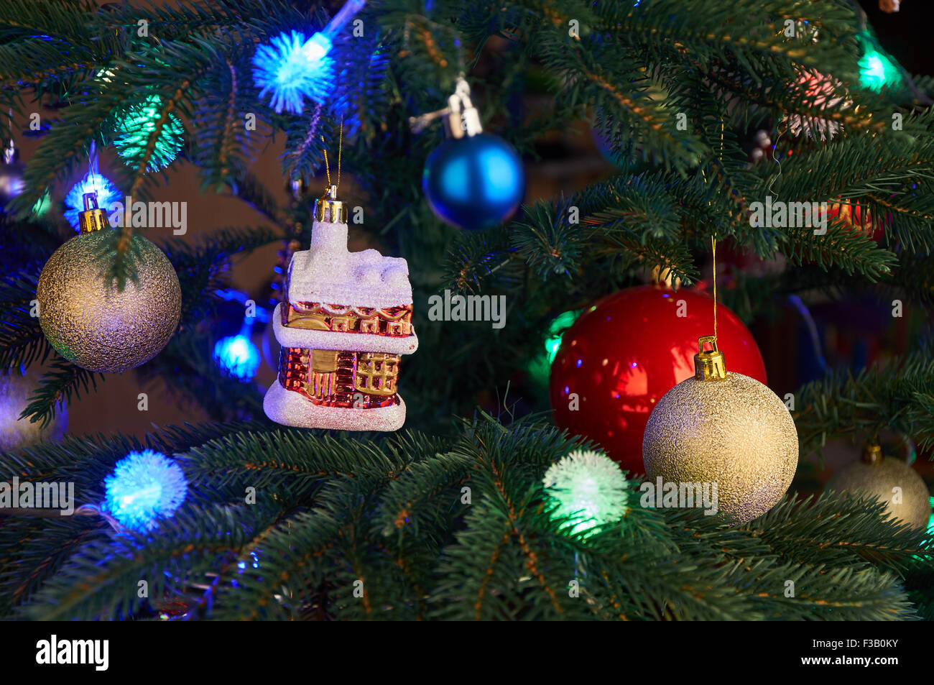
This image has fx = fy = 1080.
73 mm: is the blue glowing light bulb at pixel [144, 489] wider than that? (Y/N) N
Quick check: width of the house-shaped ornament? 59 mm
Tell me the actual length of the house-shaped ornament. 99 mm
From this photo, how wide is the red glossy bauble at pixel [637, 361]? 91 mm
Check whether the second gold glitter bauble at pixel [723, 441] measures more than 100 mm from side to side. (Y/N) N
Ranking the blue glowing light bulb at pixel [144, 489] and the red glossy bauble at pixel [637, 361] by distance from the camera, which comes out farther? the red glossy bauble
